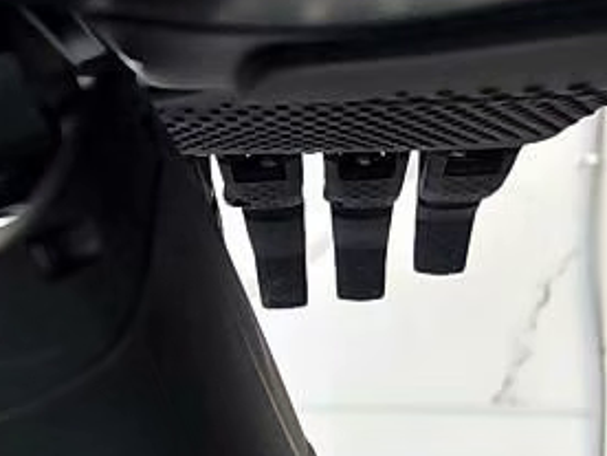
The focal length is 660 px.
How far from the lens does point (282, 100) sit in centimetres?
6.5

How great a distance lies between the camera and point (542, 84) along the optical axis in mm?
68

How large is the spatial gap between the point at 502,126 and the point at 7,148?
2.29 inches

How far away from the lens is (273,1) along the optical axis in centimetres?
5.2

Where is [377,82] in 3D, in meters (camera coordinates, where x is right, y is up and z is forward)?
(0.007, 0.014, 0.064)

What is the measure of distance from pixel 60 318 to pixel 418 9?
40mm

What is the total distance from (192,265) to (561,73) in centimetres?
4.0

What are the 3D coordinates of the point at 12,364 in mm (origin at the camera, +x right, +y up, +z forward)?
(-24, -11, 54)

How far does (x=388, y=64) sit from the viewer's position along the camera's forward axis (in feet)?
0.201

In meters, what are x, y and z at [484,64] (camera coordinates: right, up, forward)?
(0.017, 0.015, 0.063)

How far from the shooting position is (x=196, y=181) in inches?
2.78

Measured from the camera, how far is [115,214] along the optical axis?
0.058 m

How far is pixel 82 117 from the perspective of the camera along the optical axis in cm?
5.6

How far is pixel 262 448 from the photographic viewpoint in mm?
74

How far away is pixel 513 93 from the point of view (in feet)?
0.232

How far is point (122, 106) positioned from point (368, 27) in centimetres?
2.3

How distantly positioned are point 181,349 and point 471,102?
4.2 centimetres
